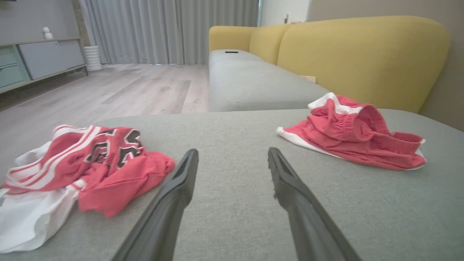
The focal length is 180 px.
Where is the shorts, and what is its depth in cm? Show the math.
Pixel: (355, 134)
Opposite edges: (347, 160), (364, 104)
Span in the image = sqrt((364 - 347)**2 + (160 - 104)**2) = 59 px
Physical span ~ 10.0 cm
Depth = focal length * physical span / span in the image = 180 * 10.0 / 59 = 30.5 cm
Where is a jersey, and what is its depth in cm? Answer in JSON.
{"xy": [90, 162], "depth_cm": 23.8}
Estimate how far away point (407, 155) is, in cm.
27.6
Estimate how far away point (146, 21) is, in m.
3.17
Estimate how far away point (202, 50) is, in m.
3.54
